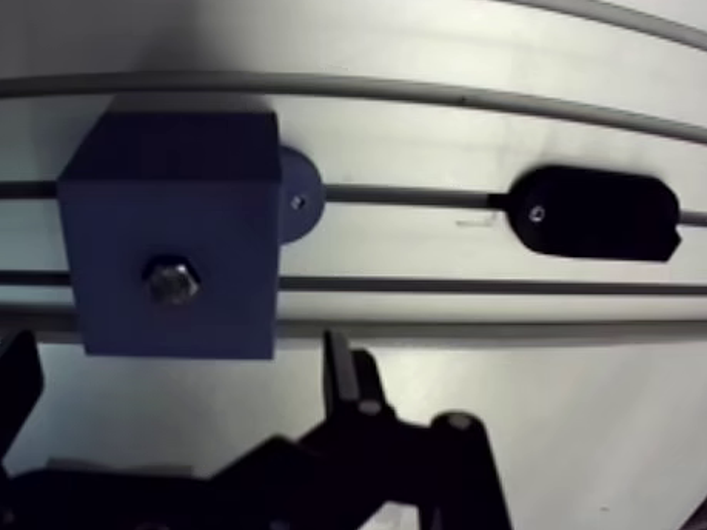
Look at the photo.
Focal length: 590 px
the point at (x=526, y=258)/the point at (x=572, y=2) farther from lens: point at (x=526, y=258)
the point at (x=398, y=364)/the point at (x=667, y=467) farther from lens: point at (x=667, y=467)
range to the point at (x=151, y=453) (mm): 335
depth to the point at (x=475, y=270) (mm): 300
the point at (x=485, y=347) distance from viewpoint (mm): 319
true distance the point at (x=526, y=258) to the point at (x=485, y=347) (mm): 55
